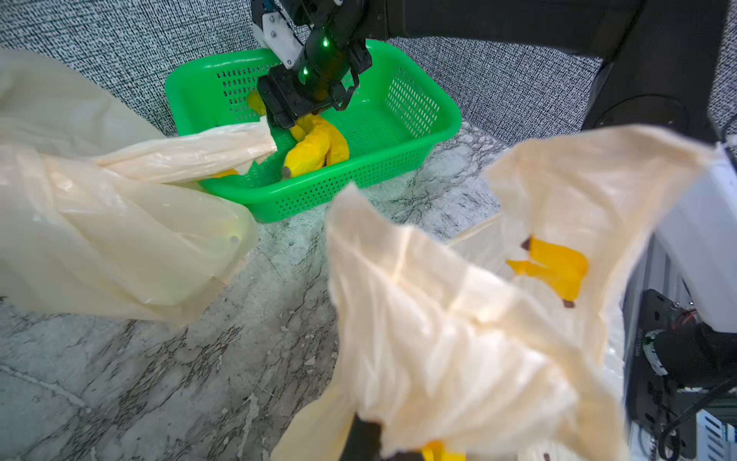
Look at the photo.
Point 480,141 is at a depth of 52.3 centimetres.
Along the camera's viewing axis, point 262,352 is 27.3 centimetres out.
Taking point 302,385 as the reference, point 350,111 is farther away by 23.4 centimetres.
Along the camera's viewing axis, point 527,68 is 50.2 centimetres out.
The segment joining point 142,344 and point 519,62 has a length of 70.9 centimetres.
